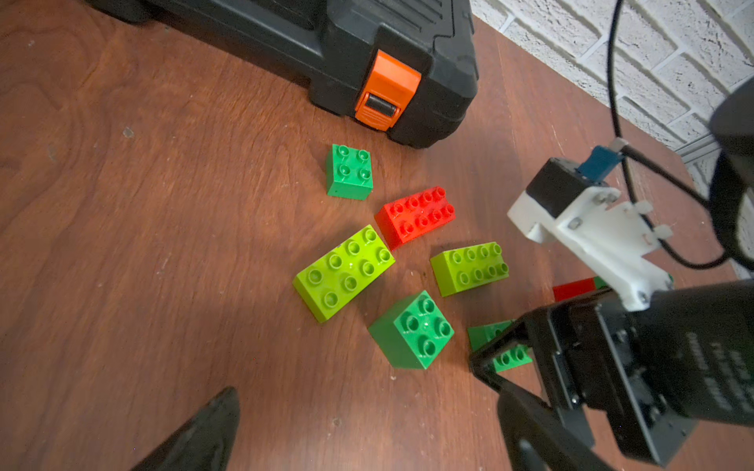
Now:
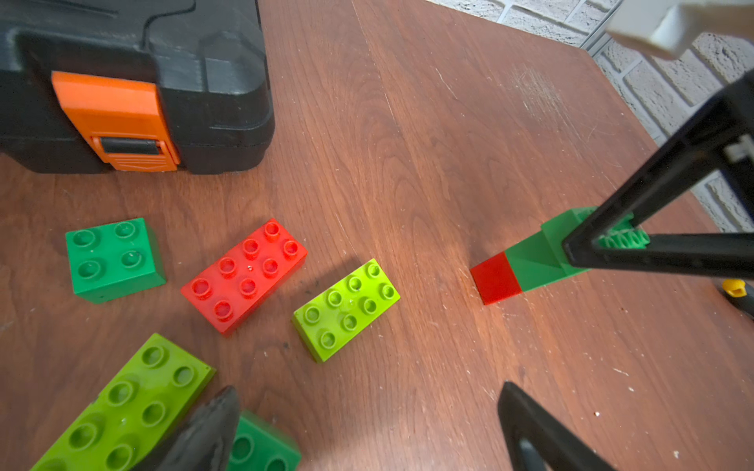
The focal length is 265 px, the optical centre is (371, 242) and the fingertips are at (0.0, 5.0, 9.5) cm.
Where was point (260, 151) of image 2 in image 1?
[438, 138]
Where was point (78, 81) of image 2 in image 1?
[388, 59]
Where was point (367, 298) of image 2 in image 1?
[490, 264]
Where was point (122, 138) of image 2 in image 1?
[381, 99]
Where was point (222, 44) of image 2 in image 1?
[466, 62]
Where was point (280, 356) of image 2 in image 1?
[419, 279]
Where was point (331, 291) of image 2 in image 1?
[468, 249]
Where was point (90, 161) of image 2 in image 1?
[349, 106]
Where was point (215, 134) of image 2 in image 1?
[432, 116]
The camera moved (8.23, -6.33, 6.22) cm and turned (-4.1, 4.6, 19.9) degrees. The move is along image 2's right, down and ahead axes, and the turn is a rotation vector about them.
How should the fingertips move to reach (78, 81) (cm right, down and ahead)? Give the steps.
Match in image 1: (388, 59)
Lens distortion: small
Without the rotation = (388, 59) rotated by (4.1, -4.6, -19.9) degrees = (297, 38)
Disparity in x = 297 - 78 = 219 px
Pixels from centre = 297 - 371 = -74 px
Depth = (focal length × move right - pixels from centre × move ahead) / disparity = (265 × 8.23 - (-74) × 6.22) / 219 = (2180.95 - (-460.28)) / 219 = 2641.23 / 219 = 12.1 cm
Right of the camera ≈ -13.4 cm
Down from the camera ≈ -6.9 cm
Offset = (right, down, depth) - fingertips = (-13.4, -6.9, 12.1) - (0.0, 5.0, 9.5) = (-13.4, -11.9, 2.6) cm
Is that point where the fingertips would close? no
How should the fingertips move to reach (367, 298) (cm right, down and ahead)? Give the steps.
Match in image 1: (490, 264)
Lens distortion: small
Without the rotation = (490, 264) rotated by (4.1, -4.6, -19.9) degrees = (463, 208)
Disparity in x = 463 - 367 = 96 px
Pixels from centre = 463 - 371 = 92 px
Depth = (focal length × move right - pixels from centre × move ahead) / disparity = (265 × 8.23 - 92 × 6.22) / 96 = (2180.95 - 572.24) / 96 = 1608.71 / 96 = 16.8 cm
Right of the camera ≈ -0.3 cm
Down from the camera ≈ 3.3 cm
Offset = (right, down, depth) - fingertips = (-0.3, 3.3, 16.8) - (0.0, 5.0, 9.5) = (-0.3, -1.7, 7.3) cm
Is that point where the fingertips would close? no
